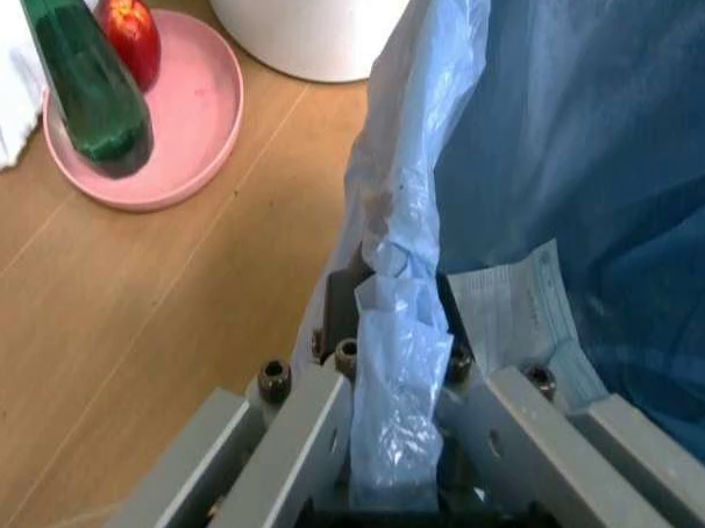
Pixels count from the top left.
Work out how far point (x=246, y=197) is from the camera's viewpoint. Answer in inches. 16.8 inches
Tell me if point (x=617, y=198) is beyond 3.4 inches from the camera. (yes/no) Yes
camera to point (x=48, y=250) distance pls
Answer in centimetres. 37.5 centimetres
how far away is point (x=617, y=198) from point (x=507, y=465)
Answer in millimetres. 184 millimetres
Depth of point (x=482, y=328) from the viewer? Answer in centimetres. 24.1 centimetres
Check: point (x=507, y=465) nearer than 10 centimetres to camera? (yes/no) Yes
